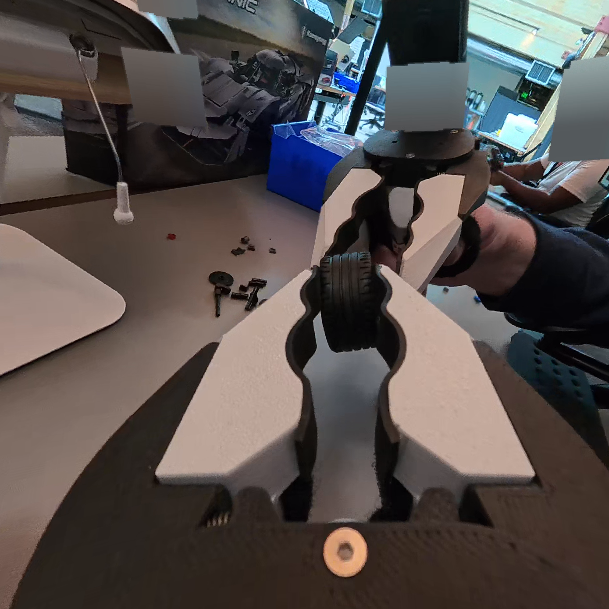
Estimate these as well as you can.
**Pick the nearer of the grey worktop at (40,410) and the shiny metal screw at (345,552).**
the shiny metal screw

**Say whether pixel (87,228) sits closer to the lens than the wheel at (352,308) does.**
nope

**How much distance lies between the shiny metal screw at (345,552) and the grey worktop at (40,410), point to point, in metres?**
approximately 0.237 metres

